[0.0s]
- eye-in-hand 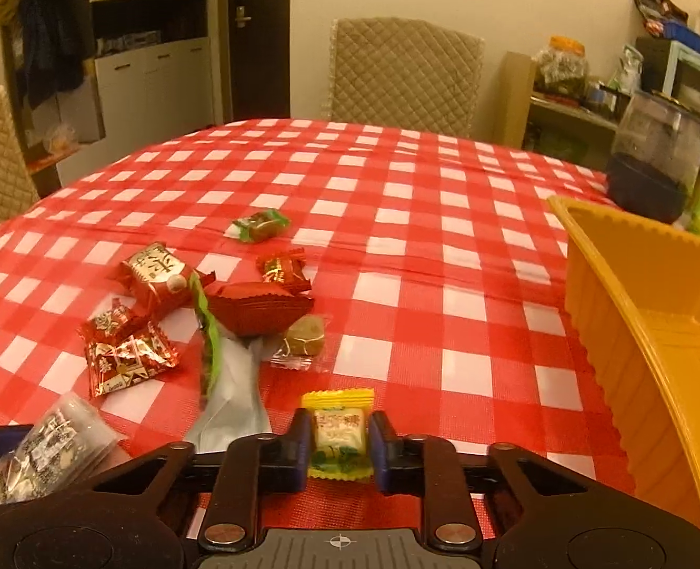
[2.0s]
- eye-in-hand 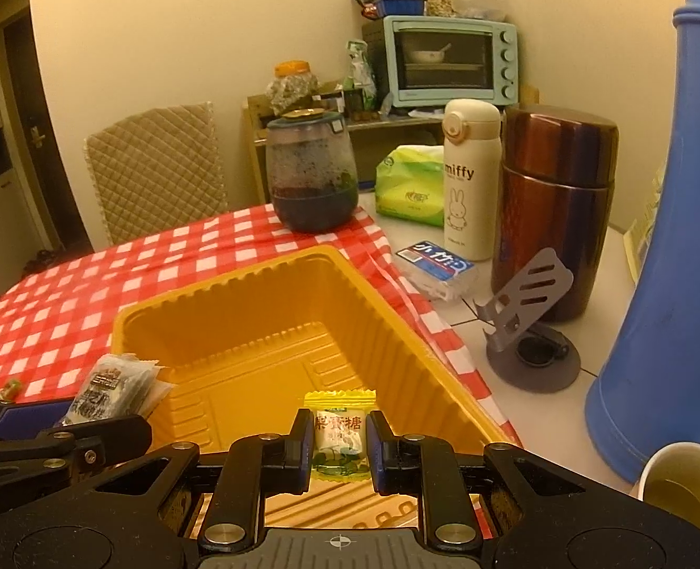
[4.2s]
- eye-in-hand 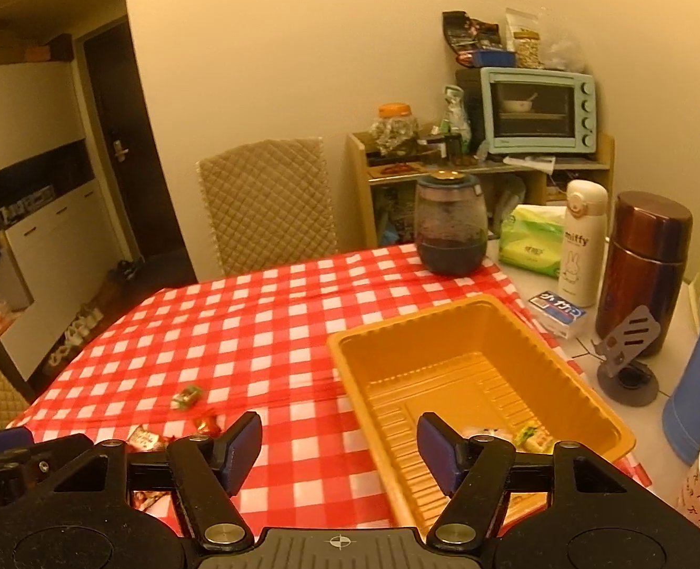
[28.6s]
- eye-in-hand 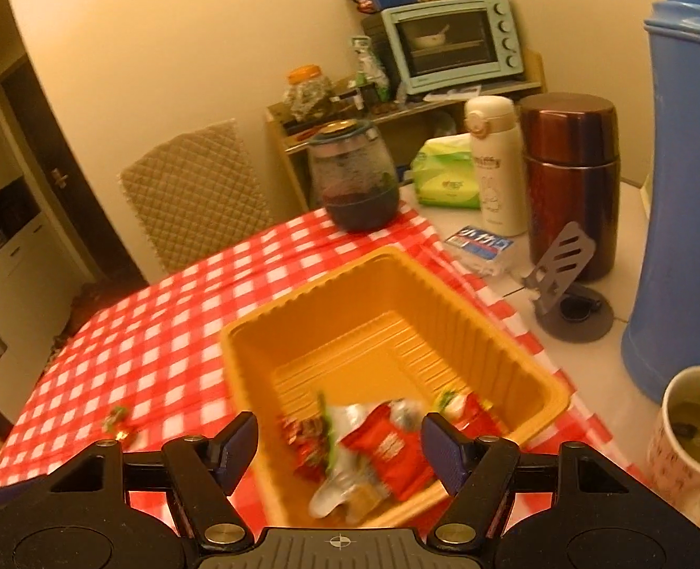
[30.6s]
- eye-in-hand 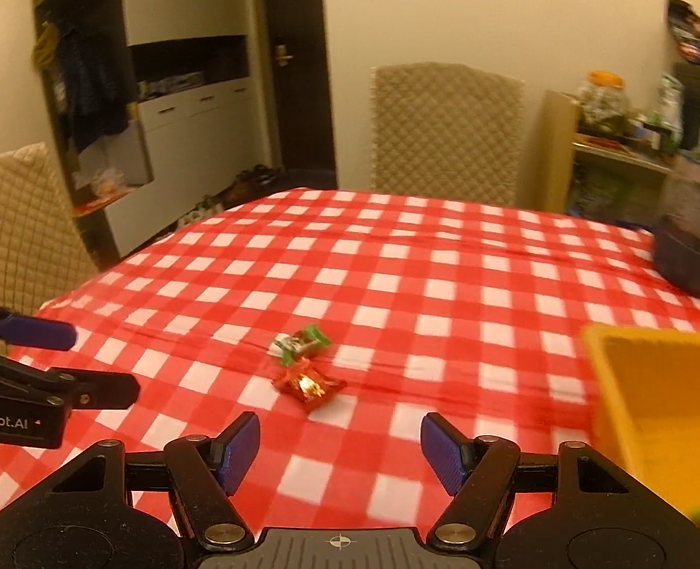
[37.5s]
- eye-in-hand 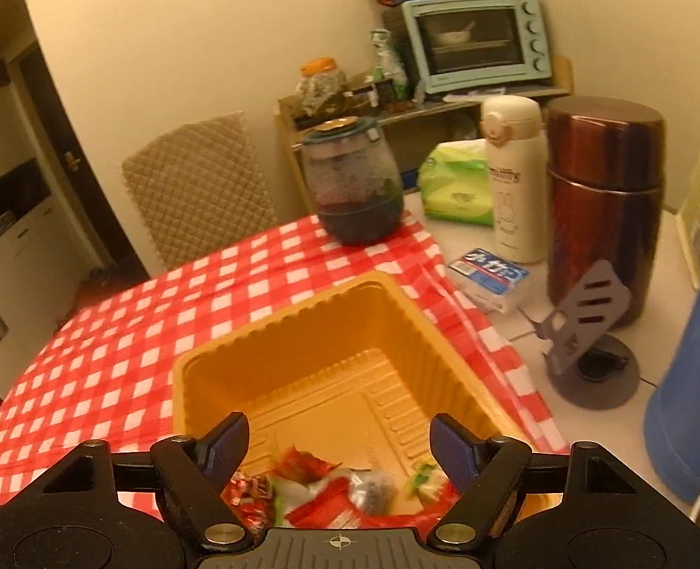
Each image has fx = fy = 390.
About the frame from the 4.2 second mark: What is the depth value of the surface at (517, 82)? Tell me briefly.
Estimated at 107.5 cm.
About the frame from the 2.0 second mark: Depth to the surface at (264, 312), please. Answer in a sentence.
That's 35.9 cm.
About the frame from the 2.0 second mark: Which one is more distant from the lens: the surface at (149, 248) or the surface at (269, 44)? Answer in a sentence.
The surface at (269, 44) lies farther out.
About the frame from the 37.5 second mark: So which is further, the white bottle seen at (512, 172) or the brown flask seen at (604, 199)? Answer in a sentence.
The white bottle lies farther out.
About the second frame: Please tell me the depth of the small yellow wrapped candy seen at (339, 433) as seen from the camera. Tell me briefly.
Roughly 12.4 cm.
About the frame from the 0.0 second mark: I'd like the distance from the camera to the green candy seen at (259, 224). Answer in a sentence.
That's 28.2 cm.
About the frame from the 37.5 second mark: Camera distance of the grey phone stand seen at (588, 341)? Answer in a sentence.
That's 24.3 cm.
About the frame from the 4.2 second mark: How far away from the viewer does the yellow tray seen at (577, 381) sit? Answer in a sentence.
I'd say 32.1 cm.
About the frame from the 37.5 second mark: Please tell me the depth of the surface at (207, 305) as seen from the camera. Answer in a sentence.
The surface at (207, 305) sits about 52.0 cm away.
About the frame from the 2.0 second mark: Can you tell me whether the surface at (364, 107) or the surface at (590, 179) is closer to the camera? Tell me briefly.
Going with the surface at (590, 179).
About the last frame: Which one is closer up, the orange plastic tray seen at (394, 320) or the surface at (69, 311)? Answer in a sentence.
The orange plastic tray seen at (394, 320) is nearer.
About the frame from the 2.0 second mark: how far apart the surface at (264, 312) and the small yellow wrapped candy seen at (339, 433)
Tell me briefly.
About 24.8 cm.
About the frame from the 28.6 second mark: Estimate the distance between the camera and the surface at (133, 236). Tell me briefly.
Roughly 141.3 cm.
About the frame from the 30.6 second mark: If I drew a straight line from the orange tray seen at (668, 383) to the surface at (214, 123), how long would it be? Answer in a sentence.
I get 278.1 cm.
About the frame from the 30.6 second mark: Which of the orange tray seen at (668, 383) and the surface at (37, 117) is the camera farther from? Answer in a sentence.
The farther one is the surface at (37, 117).
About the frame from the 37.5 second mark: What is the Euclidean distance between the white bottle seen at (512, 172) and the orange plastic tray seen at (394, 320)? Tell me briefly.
About 19.7 cm, straight-line.
